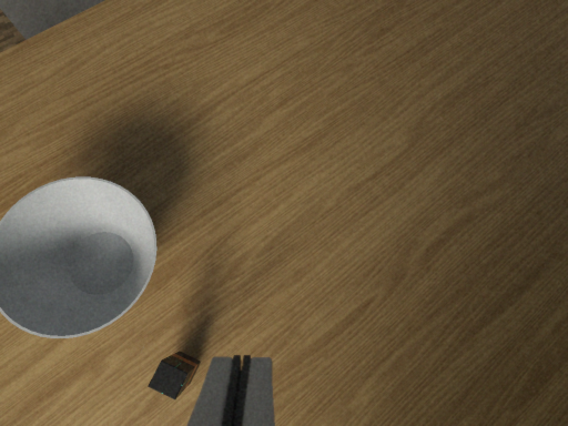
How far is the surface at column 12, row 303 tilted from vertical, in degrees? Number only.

29

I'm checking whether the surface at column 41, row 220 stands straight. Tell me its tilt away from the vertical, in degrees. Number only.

30

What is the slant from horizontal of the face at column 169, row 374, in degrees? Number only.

0

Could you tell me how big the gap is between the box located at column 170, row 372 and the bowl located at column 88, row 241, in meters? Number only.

0.05

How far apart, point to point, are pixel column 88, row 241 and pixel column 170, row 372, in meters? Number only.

0.18

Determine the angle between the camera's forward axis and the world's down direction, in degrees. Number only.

16

